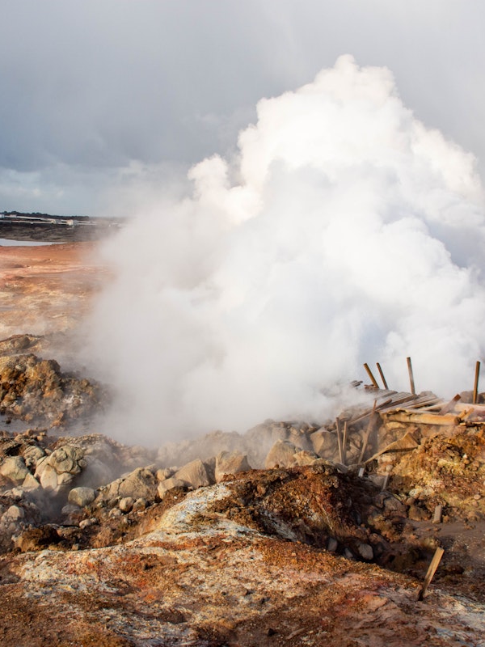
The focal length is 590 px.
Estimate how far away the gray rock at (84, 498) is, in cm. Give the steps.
Edges: (67, 496), (96, 496)
Physical size ≈ 36.1 cm
Size in pixels = 96 − 67 = 29 px
Depth = focal length × physical size ÷ size in pixels = 590 × 36.1 ÷ 29 = 734.4 cm
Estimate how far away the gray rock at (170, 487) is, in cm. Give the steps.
Edges: (158, 496), (186, 483)
Physical size ≈ 37.8 cm
Size in pixels = √((186 − 158)² + (496 − 483)²) = 31 px
Depth = focal length × physical size ÷ size in pixels = 590 × 37.8 ÷ 31 = 719.4 cm
